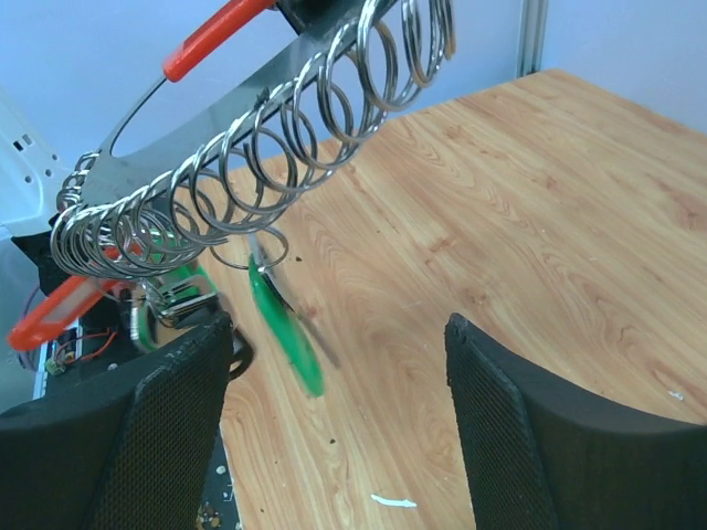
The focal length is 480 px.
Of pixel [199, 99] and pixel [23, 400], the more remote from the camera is pixel [199, 99].
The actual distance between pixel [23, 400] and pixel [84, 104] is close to 42.0 centimeters.
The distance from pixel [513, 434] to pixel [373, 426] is 33.3 centimeters.
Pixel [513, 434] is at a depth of 8.2 centimeters.
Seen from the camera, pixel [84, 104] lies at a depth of 67.1 centimeters.
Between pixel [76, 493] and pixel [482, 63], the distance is 93.9 centimeters.
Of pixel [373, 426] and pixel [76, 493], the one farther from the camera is pixel [373, 426].
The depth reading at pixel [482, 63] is 86.8 centimeters.
